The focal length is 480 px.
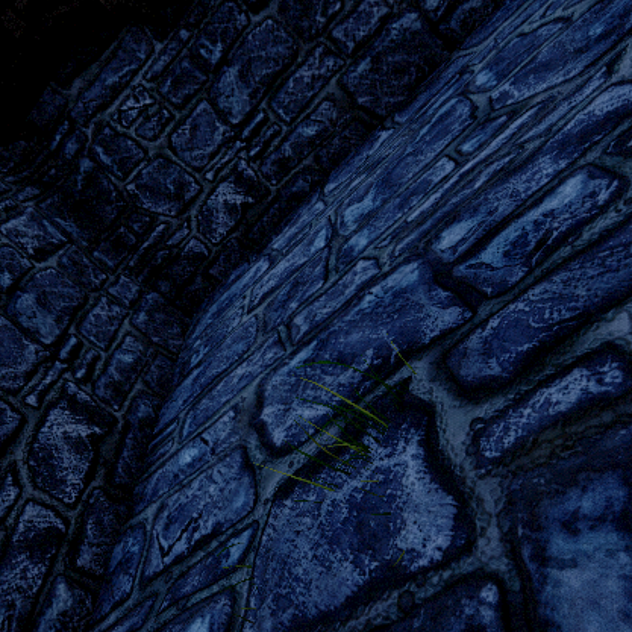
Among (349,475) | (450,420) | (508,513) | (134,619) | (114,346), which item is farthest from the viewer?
(114,346)

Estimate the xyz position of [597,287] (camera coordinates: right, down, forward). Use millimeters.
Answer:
(1010, -103, 1927)

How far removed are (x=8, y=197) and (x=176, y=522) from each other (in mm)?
4343

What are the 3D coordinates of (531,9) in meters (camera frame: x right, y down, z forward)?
(1.92, -2.79, 4.77)

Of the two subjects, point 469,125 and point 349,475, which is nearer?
point 349,475

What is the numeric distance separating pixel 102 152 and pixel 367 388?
5.17 meters

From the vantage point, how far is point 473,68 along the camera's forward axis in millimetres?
4846

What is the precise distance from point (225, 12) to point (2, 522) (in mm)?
5474

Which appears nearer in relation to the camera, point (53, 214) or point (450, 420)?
point (450, 420)

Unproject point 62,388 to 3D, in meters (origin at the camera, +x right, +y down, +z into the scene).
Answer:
(-2.22, 0.64, 3.97)

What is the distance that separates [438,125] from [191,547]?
12.9 feet

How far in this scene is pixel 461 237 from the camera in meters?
2.87

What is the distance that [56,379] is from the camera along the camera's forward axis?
398cm

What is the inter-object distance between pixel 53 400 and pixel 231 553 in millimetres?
2337

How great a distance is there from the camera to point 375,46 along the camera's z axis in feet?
18.8

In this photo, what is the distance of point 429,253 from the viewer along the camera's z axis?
3.00 meters

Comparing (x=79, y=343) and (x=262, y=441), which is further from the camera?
(x=79, y=343)

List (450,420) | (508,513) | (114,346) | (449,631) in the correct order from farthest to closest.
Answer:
(114,346) > (450,420) > (508,513) > (449,631)

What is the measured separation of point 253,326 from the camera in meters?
4.47

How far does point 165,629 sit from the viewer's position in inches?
90.9

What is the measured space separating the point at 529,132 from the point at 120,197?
496 centimetres

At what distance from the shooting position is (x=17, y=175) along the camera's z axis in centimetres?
560

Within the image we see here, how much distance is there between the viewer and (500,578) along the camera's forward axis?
56.2 inches
